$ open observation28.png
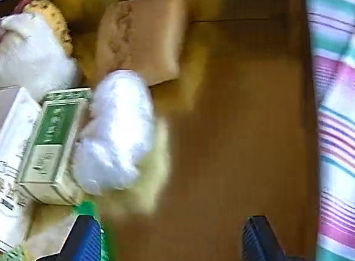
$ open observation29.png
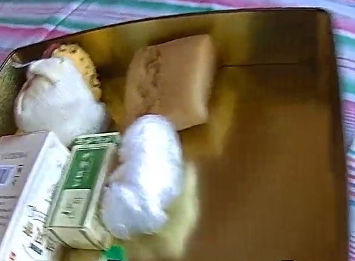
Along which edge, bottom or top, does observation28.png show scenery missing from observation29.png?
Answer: Bottom
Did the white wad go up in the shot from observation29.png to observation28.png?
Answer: Yes
